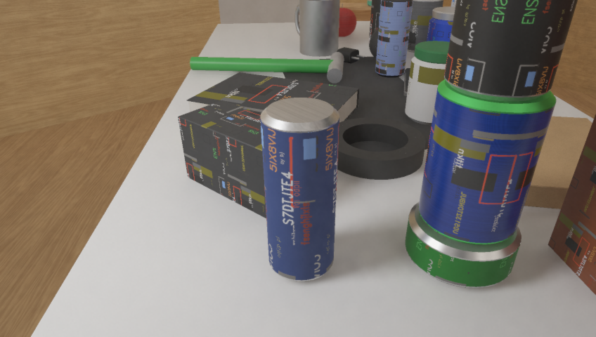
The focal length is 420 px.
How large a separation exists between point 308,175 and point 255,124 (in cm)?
14.9

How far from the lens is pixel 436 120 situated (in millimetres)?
295

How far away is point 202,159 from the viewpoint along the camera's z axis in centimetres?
43.1

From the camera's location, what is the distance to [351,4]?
8.414 feet

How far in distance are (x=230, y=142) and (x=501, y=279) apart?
250mm

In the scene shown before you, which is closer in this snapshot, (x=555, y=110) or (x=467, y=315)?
(x=467, y=315)

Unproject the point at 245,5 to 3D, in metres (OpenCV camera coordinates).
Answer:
(-0.260, -0.807, 2.091)

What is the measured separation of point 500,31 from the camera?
0.24 metres

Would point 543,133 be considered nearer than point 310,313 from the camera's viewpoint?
Yes

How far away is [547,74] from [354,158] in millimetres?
225

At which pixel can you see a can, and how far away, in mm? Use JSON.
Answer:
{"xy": [300, 185], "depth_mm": 280}

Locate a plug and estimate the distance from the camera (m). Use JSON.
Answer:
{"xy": [350, 55], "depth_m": 0.831}

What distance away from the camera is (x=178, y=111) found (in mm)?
637

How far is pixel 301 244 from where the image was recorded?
305 mm

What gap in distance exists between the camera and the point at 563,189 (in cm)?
39.6

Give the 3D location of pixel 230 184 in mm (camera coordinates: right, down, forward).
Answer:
(-67, 16, 415)

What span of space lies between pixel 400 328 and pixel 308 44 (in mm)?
708

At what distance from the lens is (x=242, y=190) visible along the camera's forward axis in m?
0.41

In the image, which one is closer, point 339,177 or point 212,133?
point 212,133
